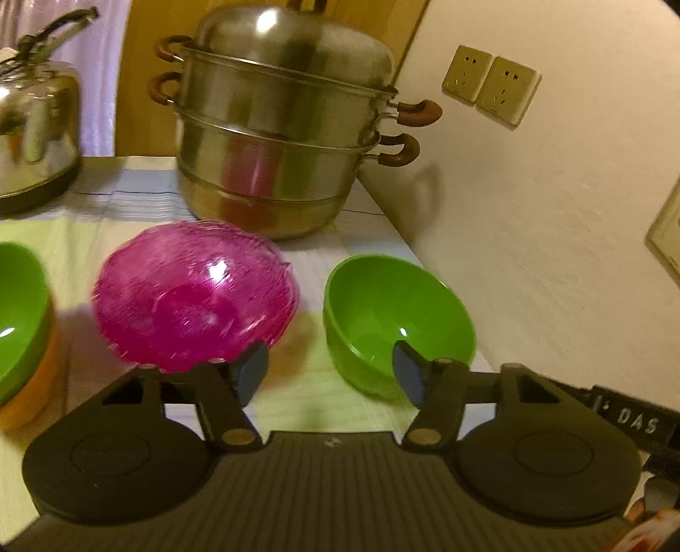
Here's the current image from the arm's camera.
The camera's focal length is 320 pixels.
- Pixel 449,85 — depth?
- 41.8 centimetres
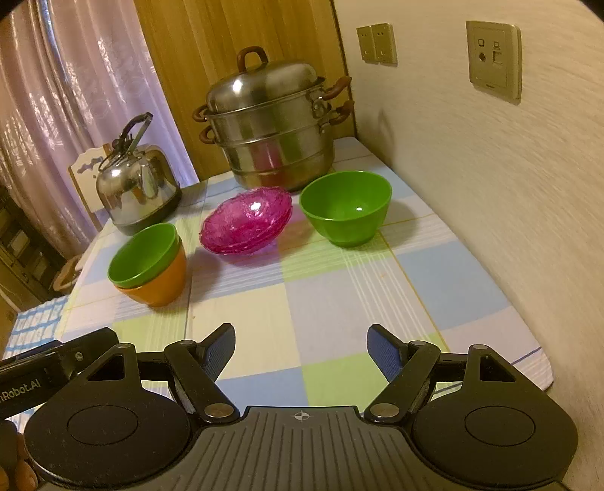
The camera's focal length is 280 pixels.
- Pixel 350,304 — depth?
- 37.5 centimetres
